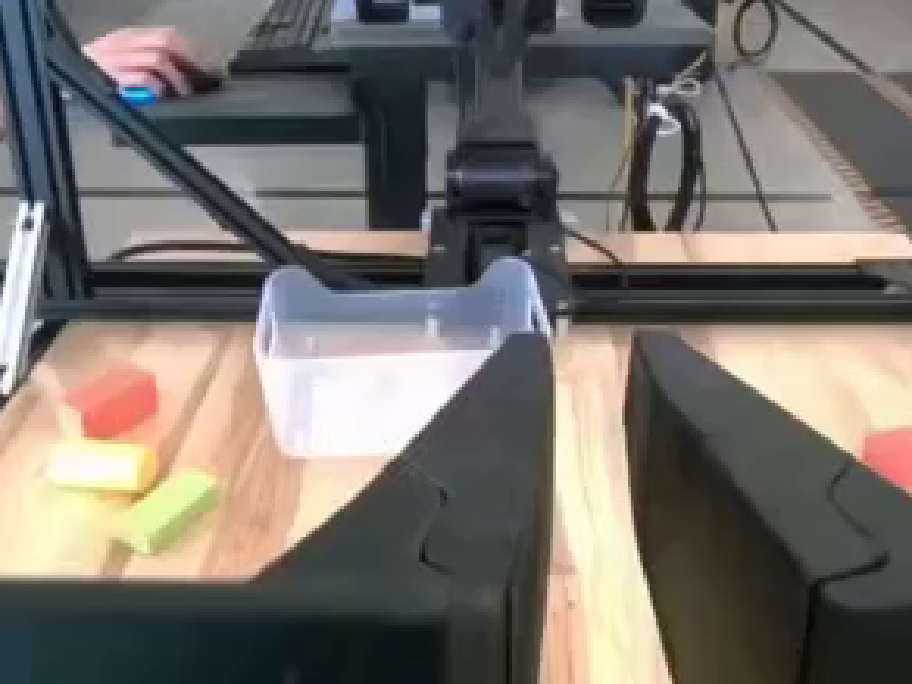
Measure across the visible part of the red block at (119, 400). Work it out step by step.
True size ~ 5.8 cm
Edge pixels: (76, 422), (155, 383)
Size in pixels = sqrt((155 - 76)**2 + (422 - 383)**2) = 88 px
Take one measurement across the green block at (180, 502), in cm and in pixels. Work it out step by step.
True size ~ 6.2 cm
Edge pixels: (125, 546), (211, 478)
Size in pixels = sqrt((211 - 125)**2 + (546 - 478)**2) = 110 px
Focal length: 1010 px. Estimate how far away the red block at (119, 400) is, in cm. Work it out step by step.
Distance from the camera = focal length * true size / size in pixels = 1010 * 5.8 / 88 = 66.6 cm
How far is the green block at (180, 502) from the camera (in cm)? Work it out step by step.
Distance from the camera = focal length * true size / size in pixels = 1010 * 6.2 / 110 = 56.9 cm
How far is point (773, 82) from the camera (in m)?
4.266
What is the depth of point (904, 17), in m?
5.254
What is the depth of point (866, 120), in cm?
385.9
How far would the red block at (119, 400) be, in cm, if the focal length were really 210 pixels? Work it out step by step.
Distance from the camera = focal length * true size / size in pixels = 210 * 5.8 / 88 = 13.8 cm
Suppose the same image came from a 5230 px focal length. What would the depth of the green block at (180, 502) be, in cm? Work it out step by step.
Distance from the camera = focal length * true size / size in pixels = 5230 * 6.2 / 110 = 294.8 cm
